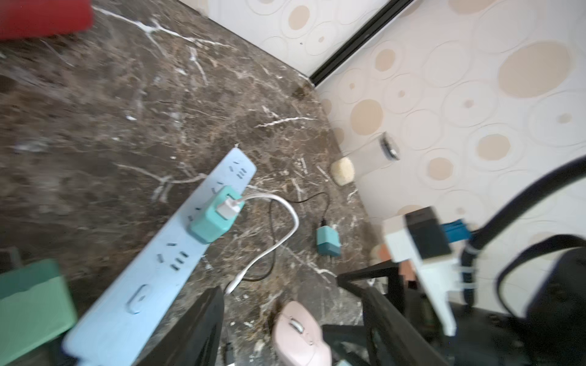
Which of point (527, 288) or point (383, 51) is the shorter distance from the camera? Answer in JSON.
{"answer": "point (527, 288)"}
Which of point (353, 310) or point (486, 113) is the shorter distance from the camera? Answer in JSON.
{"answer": "point (353, 310)"}
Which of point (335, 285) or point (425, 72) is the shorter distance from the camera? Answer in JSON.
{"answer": "point (335, 285)"}
